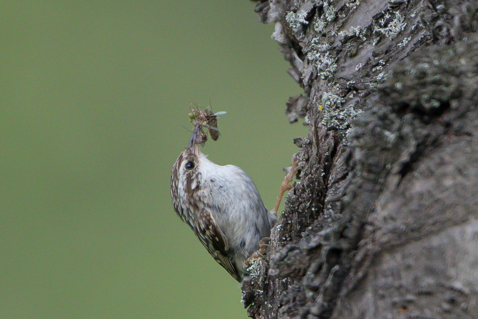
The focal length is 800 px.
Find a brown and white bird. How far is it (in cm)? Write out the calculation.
Location: (219, 208)
Endpoints: (183, 151), (251, 255)
Size in the image = √((251 - 183)² + (255 - 151)²) = 124 px
Physical size ≈ 5.8 cm
Depth = focal length × physical size / size in the image = 800 × 5.8 / 124 = 37.4 cm
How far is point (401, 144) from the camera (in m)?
0.208
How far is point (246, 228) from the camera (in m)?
0.371
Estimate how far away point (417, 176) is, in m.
0.207
